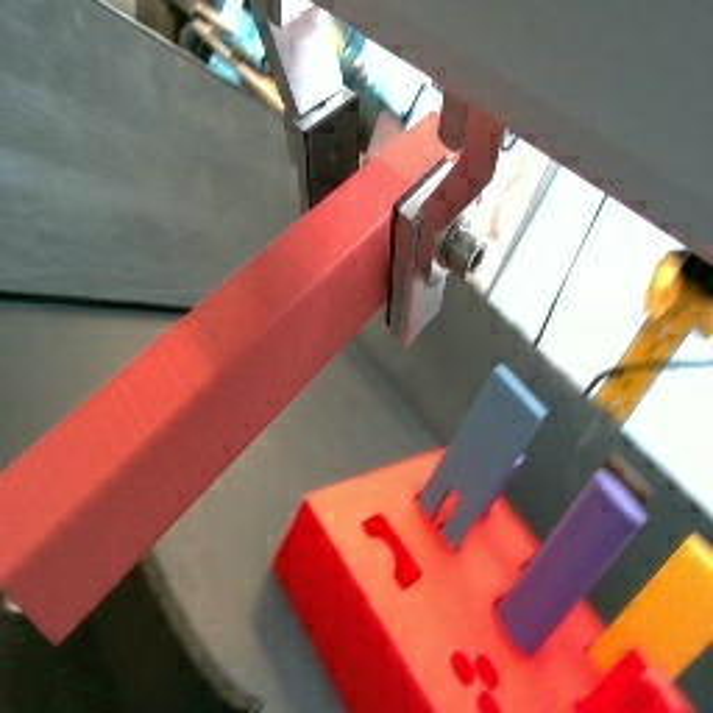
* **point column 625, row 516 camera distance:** 25.2 centimeters
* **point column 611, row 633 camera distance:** 32.4 centimeters
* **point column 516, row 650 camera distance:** 28.5 centimeters
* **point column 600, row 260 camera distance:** 180.7 centimeters
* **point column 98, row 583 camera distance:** 9.5 centimeters
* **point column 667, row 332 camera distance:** 49.0 centimeters
